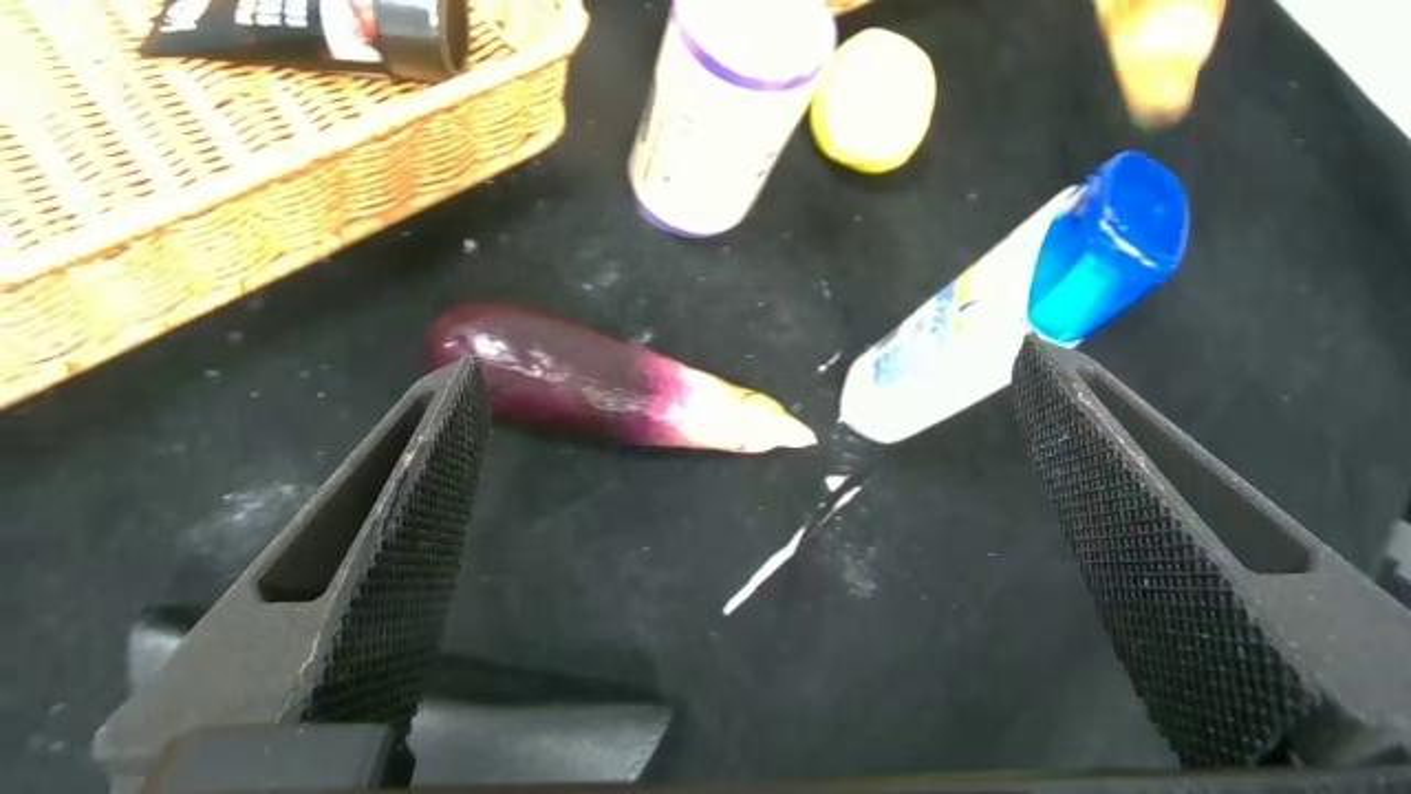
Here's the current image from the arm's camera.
Would the left-right distance between the eggplant and the blue cap near (1114, 241) start shrinking if the eggplant rolled toward the right of the picture?
Yes

To wedge a folded napkin into the gap between the blue cap near (1114, 241) and the eggplant, which side of the blue cap near (1114, 241) should it go against, from the camera's view: right or left?
Left

